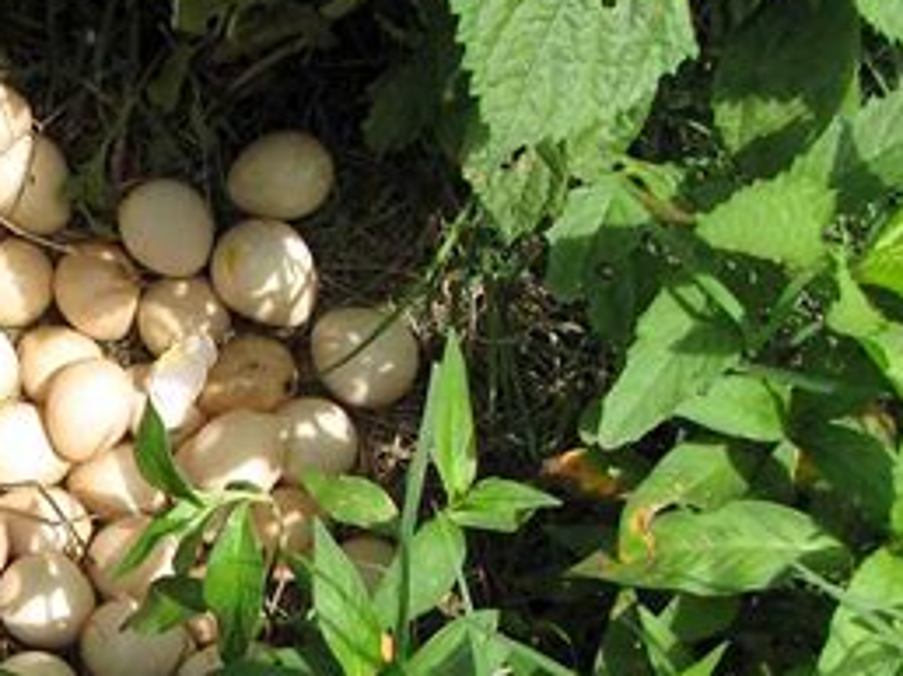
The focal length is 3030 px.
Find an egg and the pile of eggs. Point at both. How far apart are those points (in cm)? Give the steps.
Egg: at (281, 176), depth: about 145.2 cm
Pile of eggs: at (19, 362), depth: about 146.4 cm
Difference in the image plane: about 15.4 cm
Depth difference = 146.4 - 145.2 = 1.2 cm
Total distance = sqrt(difference in the image plane^2 + depth difference^2) = sqrt(15.4^2 + 1.2^2) = 15.4 cm
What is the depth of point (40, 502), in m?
1.442
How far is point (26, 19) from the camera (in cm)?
149.9
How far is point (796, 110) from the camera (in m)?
1.316
